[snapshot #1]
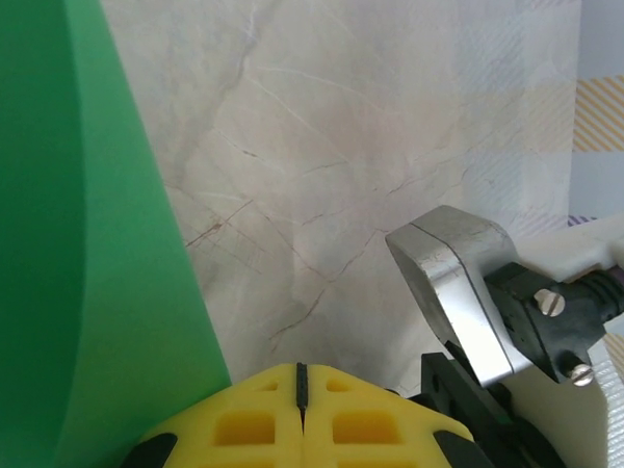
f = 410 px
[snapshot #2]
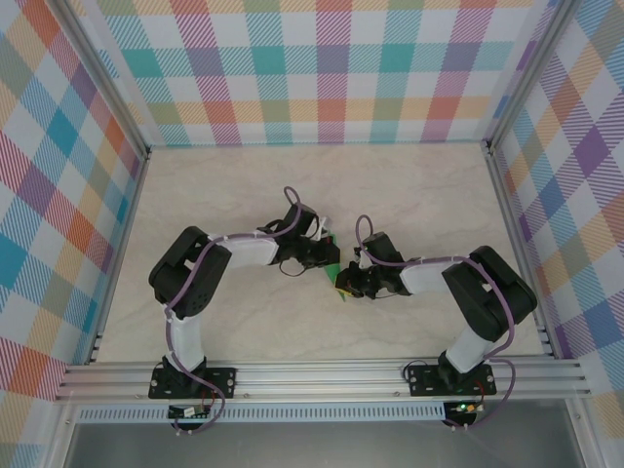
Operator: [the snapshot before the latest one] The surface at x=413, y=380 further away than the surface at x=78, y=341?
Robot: Yes.
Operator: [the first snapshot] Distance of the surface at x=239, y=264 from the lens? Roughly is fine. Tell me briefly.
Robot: Looking through the camera, the surface at x=239, y=264 is about 5 in away.
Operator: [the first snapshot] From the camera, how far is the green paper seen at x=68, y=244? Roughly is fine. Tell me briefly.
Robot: The camera is separated from the green paper seen at x=68, y=244 by 2 in.
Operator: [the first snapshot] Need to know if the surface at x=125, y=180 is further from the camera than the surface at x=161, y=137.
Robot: No.
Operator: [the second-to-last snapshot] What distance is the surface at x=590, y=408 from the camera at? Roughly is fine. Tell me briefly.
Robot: The surface at x=590, y=408 has a depth from the camera of 4 in.
